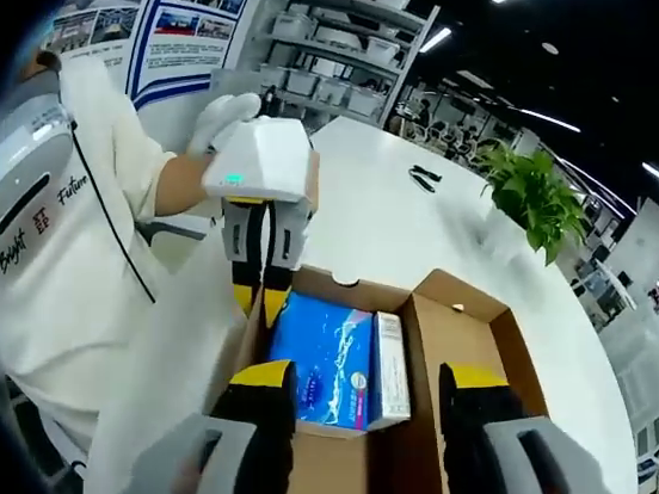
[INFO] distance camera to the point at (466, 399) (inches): 2.6
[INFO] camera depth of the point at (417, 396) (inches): 7.2
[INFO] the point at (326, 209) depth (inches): 20.8
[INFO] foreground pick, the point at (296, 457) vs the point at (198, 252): point at (296, 457)
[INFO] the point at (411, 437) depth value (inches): 6.5
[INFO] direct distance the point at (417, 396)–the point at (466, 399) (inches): 5.7
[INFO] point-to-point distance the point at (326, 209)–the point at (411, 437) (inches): 17.6
